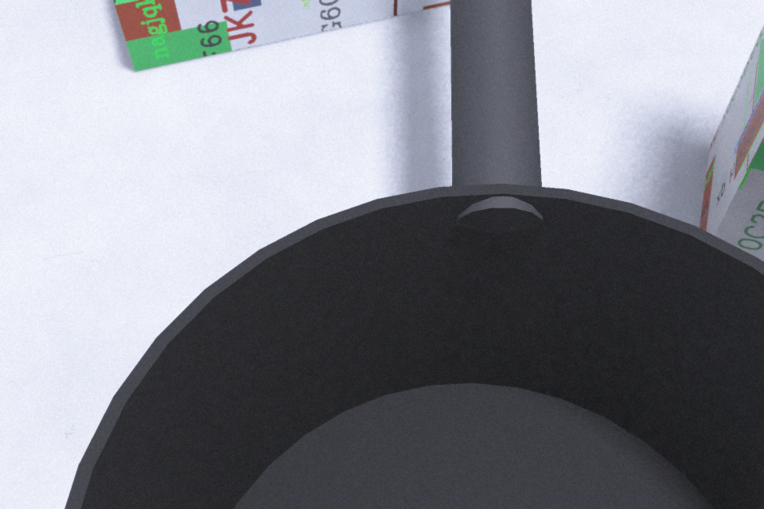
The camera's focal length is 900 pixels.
What is the distance between the camera and the surface at (x=274, y=462)? Give it in millimetres. Digits only.
=> 266
Looking at this photo, what's the depth of the surface at (x=478, y=313)? Give it in millimetres. Digits only.
=> 248
Is the surface at (x=571, y=378) or the surface at (x=465, y=137) the nearer one?
=> surface at (x=465, y=137)
How far are the surface at (x=440, y=249) and the surface at (x=274, y=462) from each other? Give it in millimetres. Digits only.
=> 89
Length of the straight line joining the surface at (x=413, y=382) and the surface at (x=478, y=313)? Give it in millimetres. Digits only.
=> 40
Quick one: the surface at (x=440, y=249) or the surface at (x=413, y=382), which is farther out from the camera?
=> surface at (x=413, y=382)
